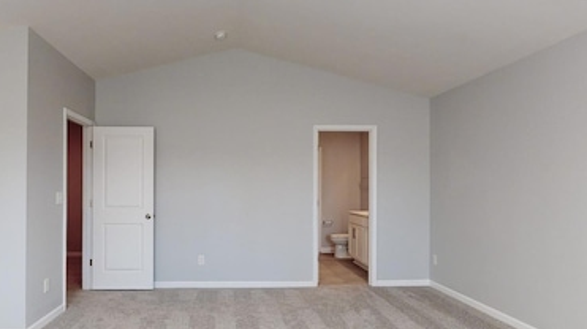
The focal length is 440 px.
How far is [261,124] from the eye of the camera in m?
5.46

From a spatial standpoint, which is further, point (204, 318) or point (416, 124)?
point (416, 124)

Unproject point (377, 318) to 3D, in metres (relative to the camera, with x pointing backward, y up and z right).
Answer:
(-4.12, -1.43, 0.75)

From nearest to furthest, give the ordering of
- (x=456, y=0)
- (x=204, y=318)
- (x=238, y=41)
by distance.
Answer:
(x=456, y=0) < (x=204, y=318) < (x=238, y=41)

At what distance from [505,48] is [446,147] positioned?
160 centimetres

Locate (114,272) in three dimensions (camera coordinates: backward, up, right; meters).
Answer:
(-4.96, -1.27, -2.11)

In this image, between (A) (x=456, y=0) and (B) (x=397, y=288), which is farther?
(B) (x=397, y=288)

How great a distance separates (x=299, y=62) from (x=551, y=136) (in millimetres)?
2809

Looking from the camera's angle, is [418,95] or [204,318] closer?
[204,318]

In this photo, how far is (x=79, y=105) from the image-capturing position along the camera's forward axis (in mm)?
4621

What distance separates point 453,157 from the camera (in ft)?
17.0

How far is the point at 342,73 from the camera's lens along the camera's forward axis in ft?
18.1

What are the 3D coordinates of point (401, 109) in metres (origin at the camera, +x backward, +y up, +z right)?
(-5.70, 0.67, 1.30)

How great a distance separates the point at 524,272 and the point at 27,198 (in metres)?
4.18

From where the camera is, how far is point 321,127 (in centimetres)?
558

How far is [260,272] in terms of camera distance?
534 cm

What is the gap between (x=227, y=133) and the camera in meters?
5.39

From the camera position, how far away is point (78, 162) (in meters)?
7.70

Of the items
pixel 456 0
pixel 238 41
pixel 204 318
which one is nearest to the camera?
pixel 456 0

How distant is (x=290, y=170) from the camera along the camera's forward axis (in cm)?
546

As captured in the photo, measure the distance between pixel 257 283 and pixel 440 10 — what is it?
11.6 feet

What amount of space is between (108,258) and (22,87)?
2.33 metres

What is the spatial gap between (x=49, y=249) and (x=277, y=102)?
305 centimetres
